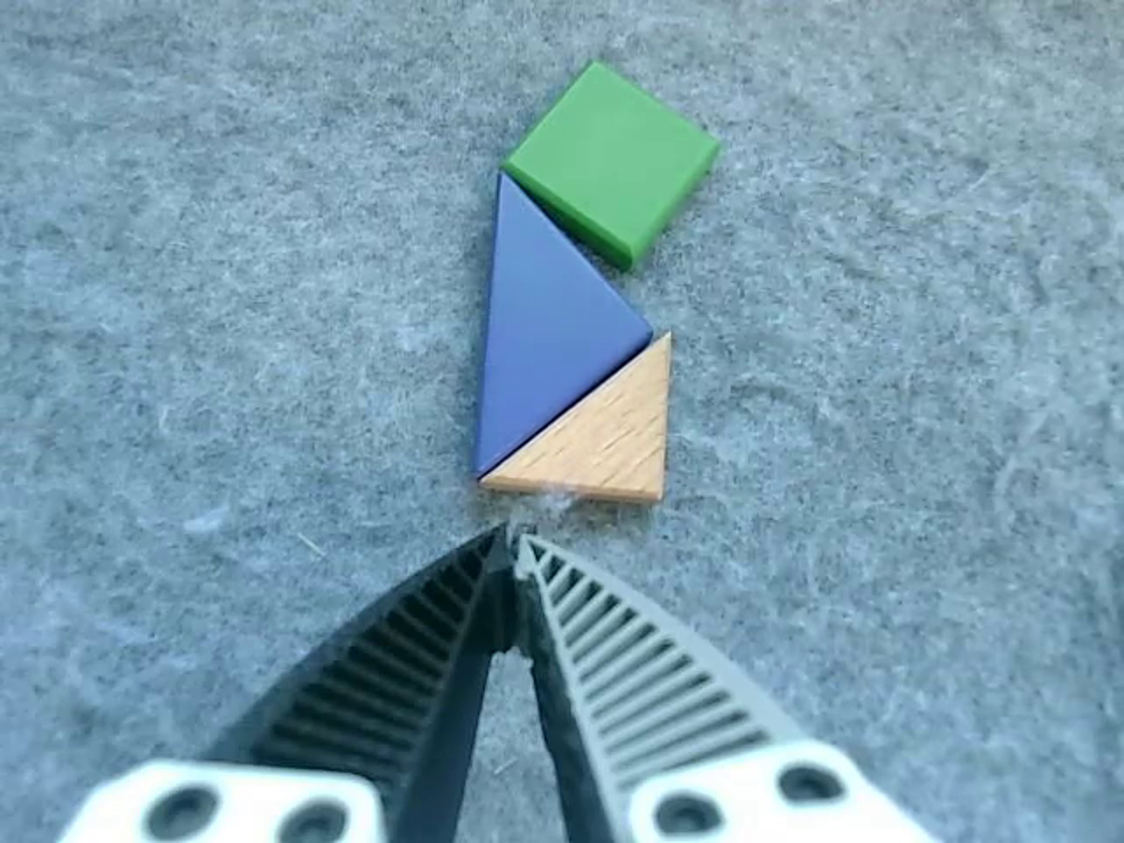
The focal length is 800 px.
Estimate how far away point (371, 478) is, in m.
0.15
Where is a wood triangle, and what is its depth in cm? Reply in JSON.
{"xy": [596, 448], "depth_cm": 15.2}
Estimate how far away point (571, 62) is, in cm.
18.0
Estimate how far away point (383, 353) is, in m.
0.16
